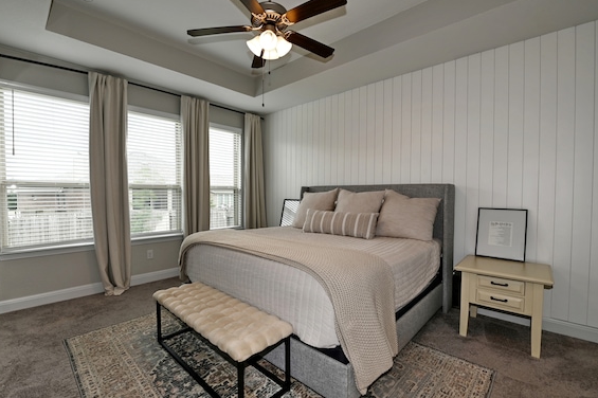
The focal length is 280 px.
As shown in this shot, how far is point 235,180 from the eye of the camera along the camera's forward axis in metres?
4.79

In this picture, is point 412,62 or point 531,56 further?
point 412,62

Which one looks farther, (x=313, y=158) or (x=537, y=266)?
(x=313, y=158)

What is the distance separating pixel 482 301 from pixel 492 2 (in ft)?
7.44

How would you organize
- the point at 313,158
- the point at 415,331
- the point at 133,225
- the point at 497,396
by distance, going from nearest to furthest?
the point at 497,396 → the point at 415,331 → the point at 133,225 → the point at 313,158

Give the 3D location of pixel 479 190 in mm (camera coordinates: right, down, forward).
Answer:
(1783, -88, 2818)

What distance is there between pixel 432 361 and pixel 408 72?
2895 mm

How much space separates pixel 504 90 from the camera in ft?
8.77

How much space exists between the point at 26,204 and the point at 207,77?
2.40 meters

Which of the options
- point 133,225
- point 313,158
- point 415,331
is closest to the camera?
point 415,331

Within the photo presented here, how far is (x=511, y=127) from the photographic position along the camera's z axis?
104 inches

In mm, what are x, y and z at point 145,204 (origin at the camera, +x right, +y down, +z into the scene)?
(-2064, 79, 3709)

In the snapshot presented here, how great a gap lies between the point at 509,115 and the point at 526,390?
2209 millimetres

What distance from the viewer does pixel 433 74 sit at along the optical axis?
3077 millimetres

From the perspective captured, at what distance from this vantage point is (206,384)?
163 centimetres

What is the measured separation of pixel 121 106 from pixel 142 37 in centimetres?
84

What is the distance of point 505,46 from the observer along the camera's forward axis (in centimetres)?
267

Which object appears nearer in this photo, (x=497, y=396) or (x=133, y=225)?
(x=497, y=396)

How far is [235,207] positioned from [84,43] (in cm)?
288

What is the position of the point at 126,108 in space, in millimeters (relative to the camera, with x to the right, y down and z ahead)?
(-2063, -1079, 3302)

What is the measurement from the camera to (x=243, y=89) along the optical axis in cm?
392

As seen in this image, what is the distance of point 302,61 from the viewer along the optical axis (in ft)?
11.3

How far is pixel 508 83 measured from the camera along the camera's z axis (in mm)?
2649
